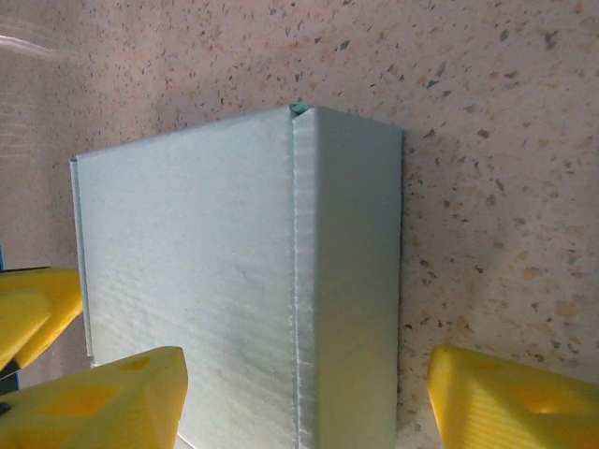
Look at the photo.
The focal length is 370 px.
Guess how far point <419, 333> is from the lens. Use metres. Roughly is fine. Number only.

0.11

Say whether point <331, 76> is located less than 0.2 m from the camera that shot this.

yes

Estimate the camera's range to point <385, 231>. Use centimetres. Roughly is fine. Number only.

10

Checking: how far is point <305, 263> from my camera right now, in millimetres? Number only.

81

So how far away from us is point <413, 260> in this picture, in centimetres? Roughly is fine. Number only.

11

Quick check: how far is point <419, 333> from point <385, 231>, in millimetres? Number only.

34

